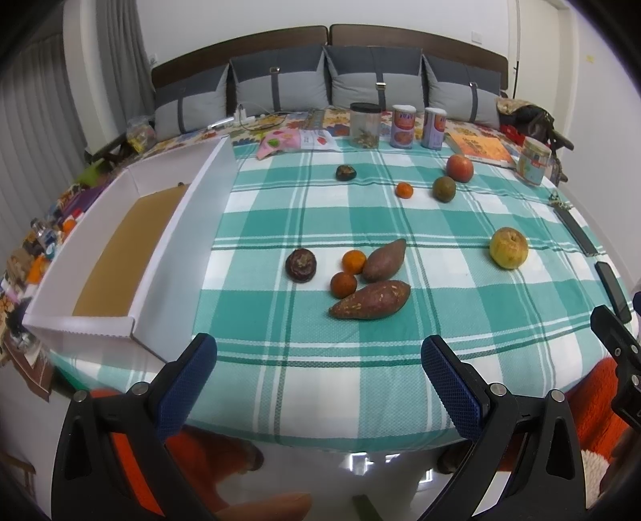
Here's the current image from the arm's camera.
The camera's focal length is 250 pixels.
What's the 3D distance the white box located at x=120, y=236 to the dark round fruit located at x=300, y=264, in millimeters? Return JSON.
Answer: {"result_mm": 436}
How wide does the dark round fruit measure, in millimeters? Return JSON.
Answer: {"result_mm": 40}
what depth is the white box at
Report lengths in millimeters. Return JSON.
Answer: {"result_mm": 419}
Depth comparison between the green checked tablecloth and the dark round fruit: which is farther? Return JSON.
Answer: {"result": "dark round fruit"}
